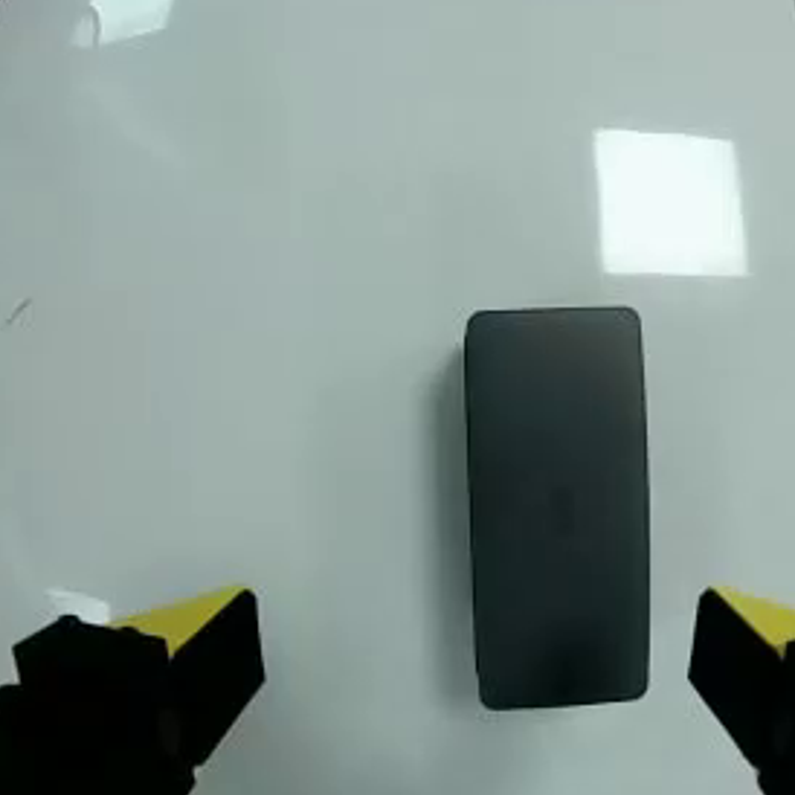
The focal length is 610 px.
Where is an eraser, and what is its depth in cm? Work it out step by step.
Location: (552, 503)
Endpoints: (467, 511), (647, 505)
Apparent size = sqrt((647 - 467)^2 + (511 - 505)^2) = 180 px
Actual size ≈ 4.7 cm
Depth = focal length * actual size / apparent size = 610 * 4.7 / 180 = 15.9 cm
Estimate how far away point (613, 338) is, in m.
0.158
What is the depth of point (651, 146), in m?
0.202
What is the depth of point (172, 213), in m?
0.203
